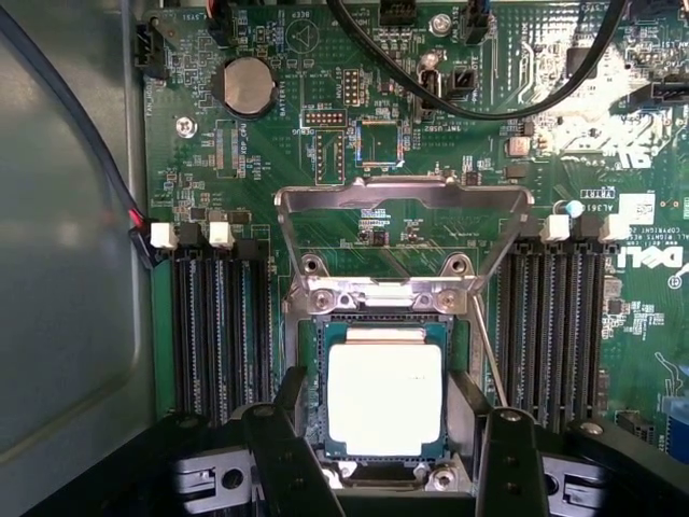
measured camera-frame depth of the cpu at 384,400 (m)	0.159
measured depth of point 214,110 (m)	0.160
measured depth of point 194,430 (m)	0.098
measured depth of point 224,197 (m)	0.163
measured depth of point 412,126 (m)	0.158
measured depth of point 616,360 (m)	0.164
